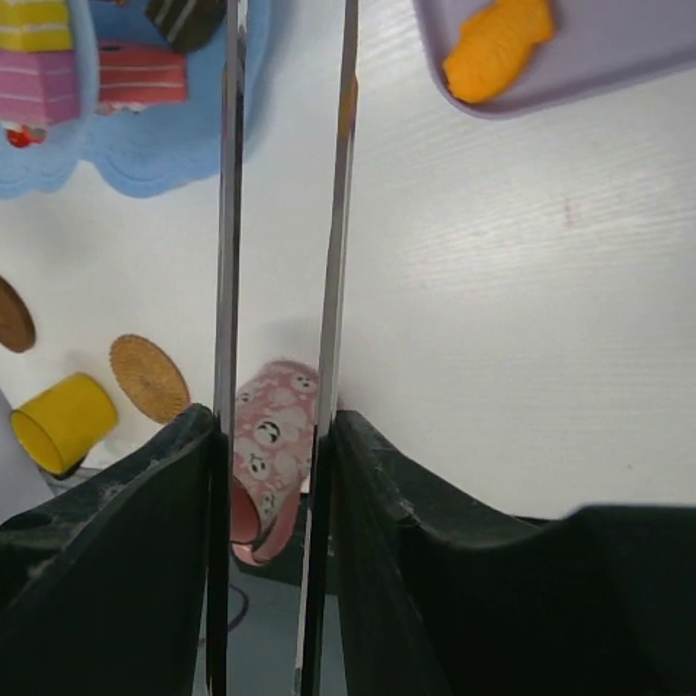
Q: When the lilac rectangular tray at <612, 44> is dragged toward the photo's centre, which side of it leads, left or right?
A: Left.
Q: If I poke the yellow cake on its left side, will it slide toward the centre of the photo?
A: Yes.
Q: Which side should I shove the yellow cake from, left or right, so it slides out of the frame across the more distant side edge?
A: Left.
